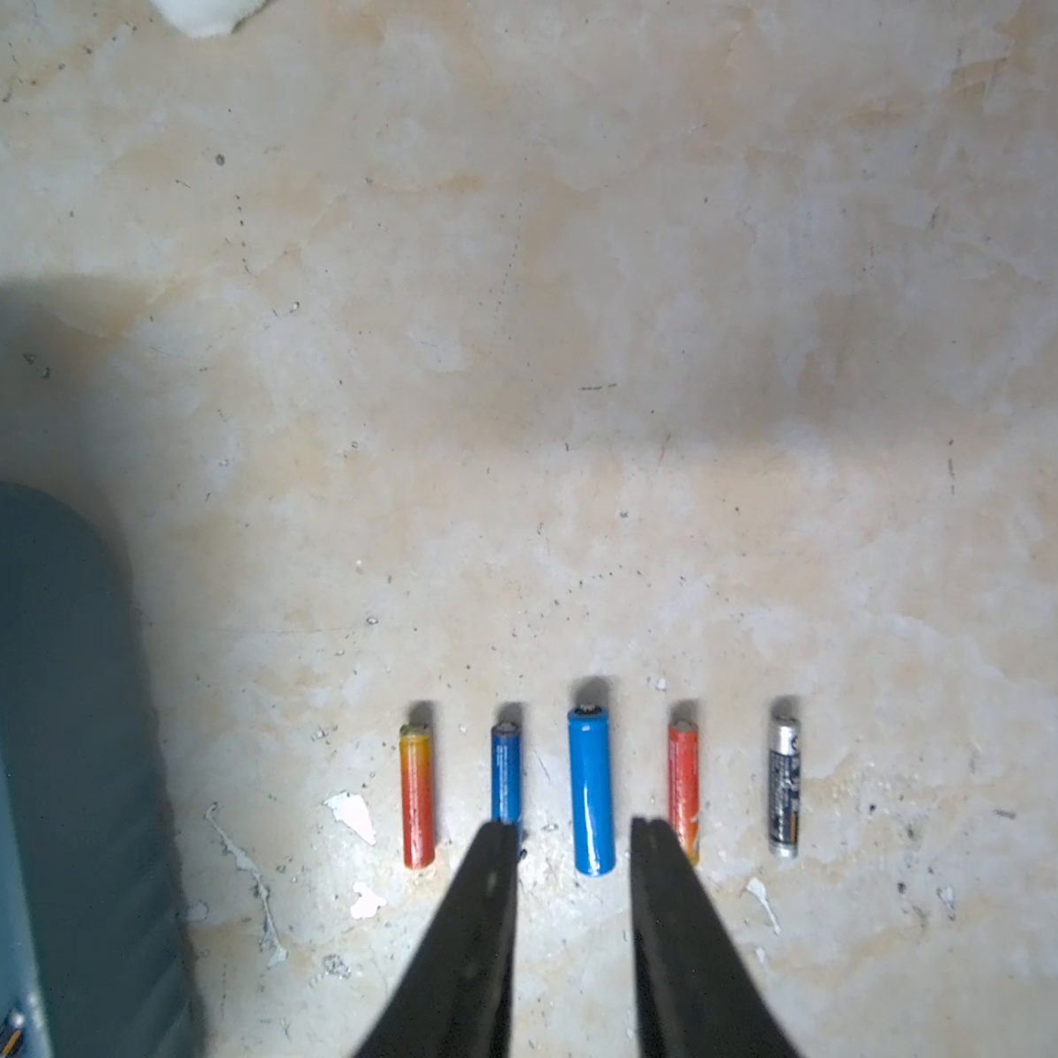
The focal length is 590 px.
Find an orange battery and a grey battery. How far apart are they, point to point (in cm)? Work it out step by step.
Orange battery: at (415, 736), depth: about 19.4 cm
Grey battery: at (786, 729), depth: about 19.7 cm
Offset across the image: about 12.2 cm
Depth offset = 19.7 - 19.4 = 0.3 cm
Straight-line distance = sqrt(offset across the image^2 + depth offset^2) = sqrt(12.2^2 + 0.3^2) = 12.2 cm
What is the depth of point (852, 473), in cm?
20.4
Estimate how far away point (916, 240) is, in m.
0.202
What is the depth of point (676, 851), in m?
0.083
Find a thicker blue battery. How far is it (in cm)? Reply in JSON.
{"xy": [592, 755], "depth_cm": 19.2}
